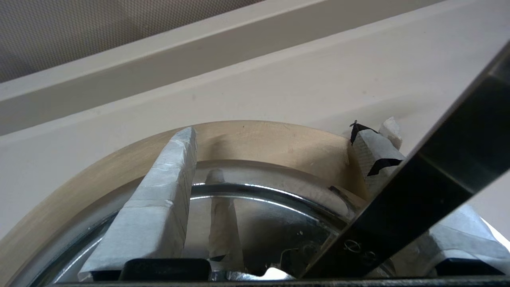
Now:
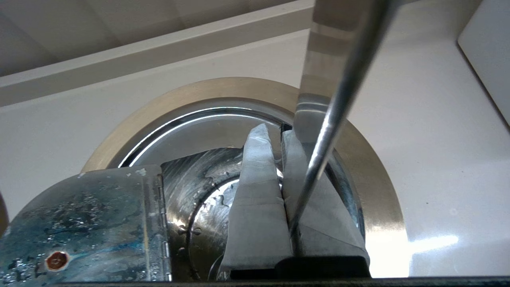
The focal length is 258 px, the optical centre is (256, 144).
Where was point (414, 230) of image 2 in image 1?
out of view
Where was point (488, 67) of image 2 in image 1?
out of view
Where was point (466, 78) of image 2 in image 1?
out of view
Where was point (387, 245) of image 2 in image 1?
out of view
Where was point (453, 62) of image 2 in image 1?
out of view
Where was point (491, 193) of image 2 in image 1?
out of view
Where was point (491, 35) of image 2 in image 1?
out of view
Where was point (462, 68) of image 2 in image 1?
out of view
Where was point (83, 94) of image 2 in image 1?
out of view
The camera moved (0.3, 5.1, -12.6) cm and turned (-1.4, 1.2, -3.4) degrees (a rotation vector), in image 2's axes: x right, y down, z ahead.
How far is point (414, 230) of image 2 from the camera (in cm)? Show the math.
Match in image 1: out of view, so can't triangulate
Estimated depth ≈ 21.0 cm
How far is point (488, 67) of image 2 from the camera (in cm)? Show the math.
Match in image 1: out of view, so can't triangulate
Estimated depth ≈ 22.7 cm
